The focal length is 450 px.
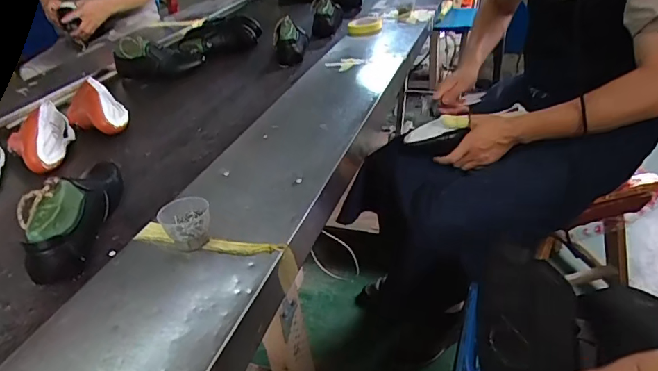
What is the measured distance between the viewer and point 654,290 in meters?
1.303

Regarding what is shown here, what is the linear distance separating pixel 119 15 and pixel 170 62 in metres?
0.702

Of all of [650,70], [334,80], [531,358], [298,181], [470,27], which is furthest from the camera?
[470,27]

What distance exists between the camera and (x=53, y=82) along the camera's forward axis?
1371 millimetres

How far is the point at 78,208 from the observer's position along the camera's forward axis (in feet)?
2.173

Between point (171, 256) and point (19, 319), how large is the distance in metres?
0.211

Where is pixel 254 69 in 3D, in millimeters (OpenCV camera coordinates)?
(-215, -334, 1301)

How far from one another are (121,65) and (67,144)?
44.4cm

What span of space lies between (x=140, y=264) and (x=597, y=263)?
3.535 ft

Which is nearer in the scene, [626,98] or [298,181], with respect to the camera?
[298,181]

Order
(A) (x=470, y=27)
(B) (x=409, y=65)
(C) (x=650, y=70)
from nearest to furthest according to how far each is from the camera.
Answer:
(C) (x=650, y=70) → (B) (x=409, y=65) → (A) (x=470, y=27)

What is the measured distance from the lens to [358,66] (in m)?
1.129

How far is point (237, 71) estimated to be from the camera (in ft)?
4.294

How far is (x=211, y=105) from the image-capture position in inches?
44.82

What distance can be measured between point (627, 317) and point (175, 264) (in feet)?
2.023

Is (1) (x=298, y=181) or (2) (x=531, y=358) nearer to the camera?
(2) (x=531, y=358)

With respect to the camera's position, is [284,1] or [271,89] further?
[284,1]

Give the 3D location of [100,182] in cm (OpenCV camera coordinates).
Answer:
(-37.3, -0.5, 73.8)

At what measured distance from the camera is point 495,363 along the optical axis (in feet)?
1.996

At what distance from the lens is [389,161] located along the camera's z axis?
42.99 inches

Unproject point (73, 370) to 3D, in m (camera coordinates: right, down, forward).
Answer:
(-0.255, 0.185, 0.452)

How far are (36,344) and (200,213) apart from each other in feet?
0.745

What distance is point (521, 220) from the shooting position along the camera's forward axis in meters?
0.924
